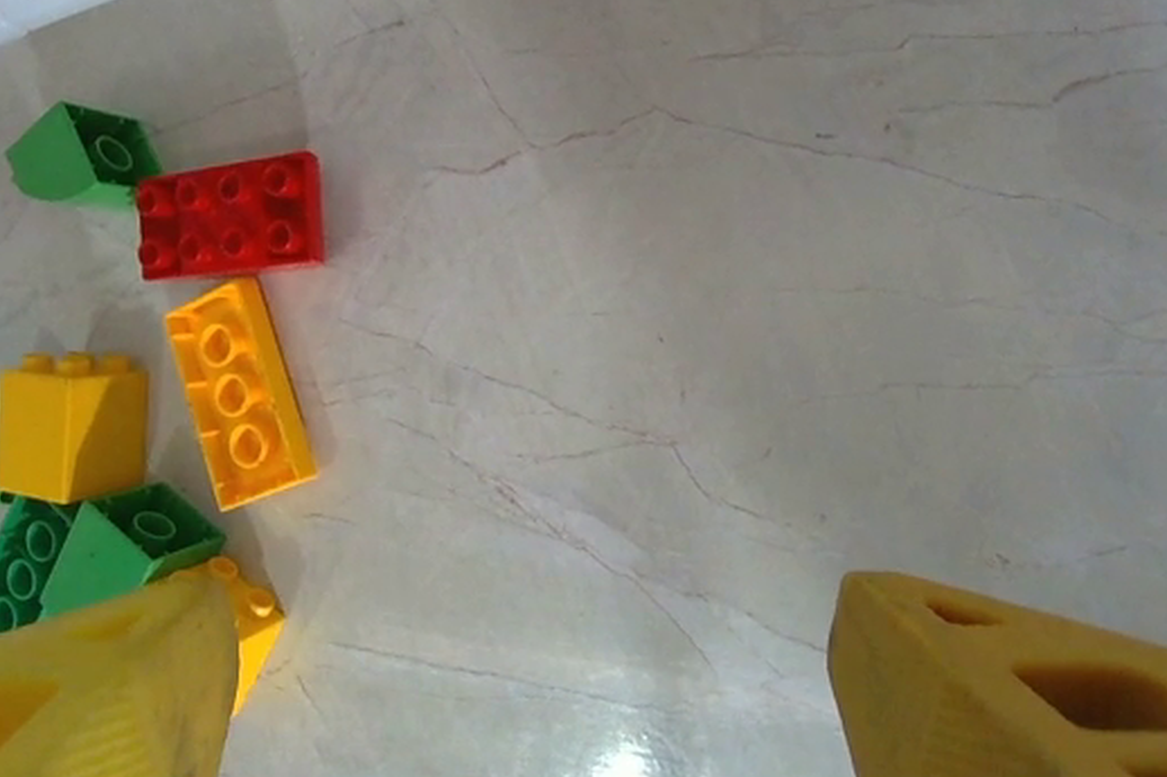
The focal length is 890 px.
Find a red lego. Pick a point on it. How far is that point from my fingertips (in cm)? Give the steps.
Where the fingertips would meet: at (530, 625), depth ≈ 9.3 cm
Red lego: at (228, 219), depth ≈ 25.9 cm
Ahead = object depth − fingertip depth = 25.9 − 9.3 = 16.6 cm
Right of the fingertips ≈ -8.6 cm
Down from the fingertips ≈ -5.6 cm
Distance = √(ahead² + right² + down²) = √(16.6² + (-8.6)² + (-5.6)²) = 19.5 cm
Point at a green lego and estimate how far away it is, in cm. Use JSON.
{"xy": [84, 154], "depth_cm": 26.6}
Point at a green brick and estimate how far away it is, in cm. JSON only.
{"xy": [145, 534], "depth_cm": 26.7}
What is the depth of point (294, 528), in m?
0.272
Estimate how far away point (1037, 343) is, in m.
0.196
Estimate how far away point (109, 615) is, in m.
0.082
